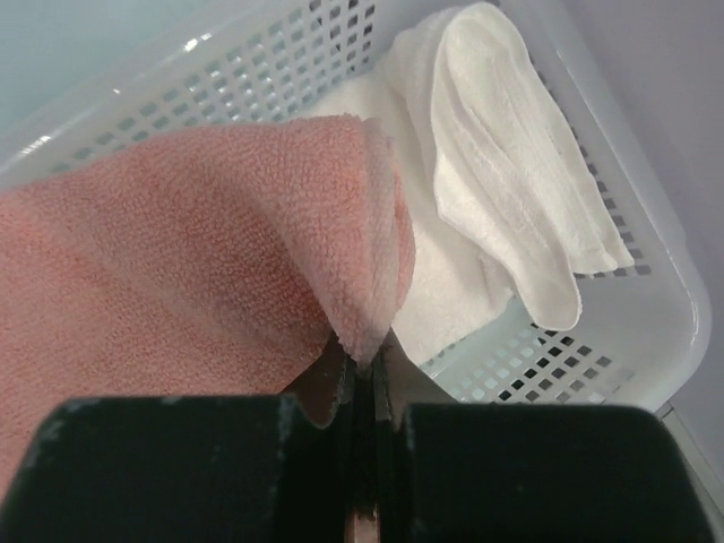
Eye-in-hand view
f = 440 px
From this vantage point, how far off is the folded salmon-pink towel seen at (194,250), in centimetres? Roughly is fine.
Roughly 18 centimetres from the viewpoint.
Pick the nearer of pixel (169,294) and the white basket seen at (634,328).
Going with pixel (169,294).
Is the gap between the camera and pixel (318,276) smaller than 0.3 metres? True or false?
true
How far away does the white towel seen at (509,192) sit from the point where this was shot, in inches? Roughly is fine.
Its depth is about 9 inches.
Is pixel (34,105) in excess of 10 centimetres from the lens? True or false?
true
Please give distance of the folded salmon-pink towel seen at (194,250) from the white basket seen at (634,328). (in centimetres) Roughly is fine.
About 25 centimetres.
